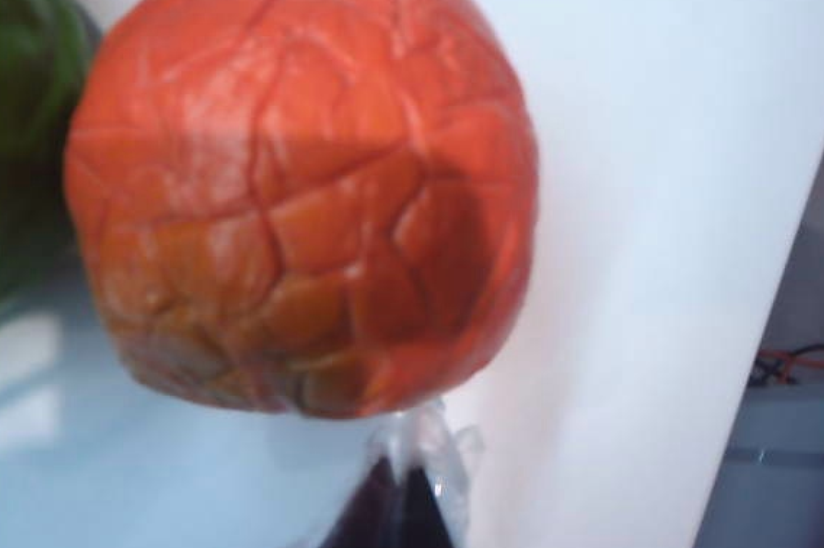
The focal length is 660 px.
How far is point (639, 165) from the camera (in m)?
0.163
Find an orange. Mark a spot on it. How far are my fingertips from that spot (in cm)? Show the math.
Where the fingertips would meet: at (396, 487), depth ≈ 9.5 cm
Orange: at (301, 171), depth ≈ 7.3 cm
Ahead = object depth − fingertip depth = 7.3 − 9.5 = -2.2 cm
Right of the fingertips ≈ -0.8 cm
Down from the fingertips ≈ -4.4 cm
Distance = √(ahead² + right² + down²) = √((-2.2)² + (-0.8)² + (-4.4)²) = 5.0 cm
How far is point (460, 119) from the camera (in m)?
0.081
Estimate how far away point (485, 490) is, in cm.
14.1
